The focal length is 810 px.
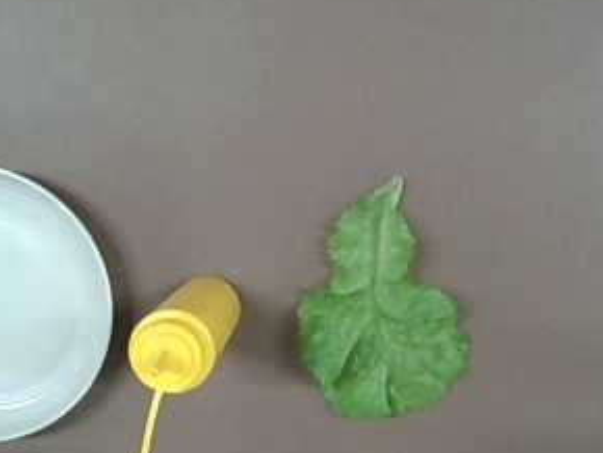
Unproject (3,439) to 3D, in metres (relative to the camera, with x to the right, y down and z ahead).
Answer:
(-0.213, 0.153, 0.575)

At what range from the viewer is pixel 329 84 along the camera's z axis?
56.2cm

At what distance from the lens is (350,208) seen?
1.849 feet

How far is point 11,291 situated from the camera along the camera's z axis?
1.917 ft

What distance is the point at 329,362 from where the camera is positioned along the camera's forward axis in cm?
55.8

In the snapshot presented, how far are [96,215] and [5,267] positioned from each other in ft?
0.251

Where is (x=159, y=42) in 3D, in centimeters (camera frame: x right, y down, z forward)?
(-9.8, -12.6, 56.6)

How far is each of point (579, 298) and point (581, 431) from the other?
3.91 inches

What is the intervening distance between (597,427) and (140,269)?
0.352m

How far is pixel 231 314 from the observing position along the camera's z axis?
53.7 cm

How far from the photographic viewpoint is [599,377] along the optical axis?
570 millimetres

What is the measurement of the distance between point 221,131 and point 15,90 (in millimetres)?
147

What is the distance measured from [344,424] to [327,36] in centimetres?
27.7

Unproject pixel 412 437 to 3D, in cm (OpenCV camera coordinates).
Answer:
(8.2, 15.5, 58.2)

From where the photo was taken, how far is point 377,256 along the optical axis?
55.3cm

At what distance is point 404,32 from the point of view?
55.6cm

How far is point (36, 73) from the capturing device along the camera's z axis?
1.878 ft

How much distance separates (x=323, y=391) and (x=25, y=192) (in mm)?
249
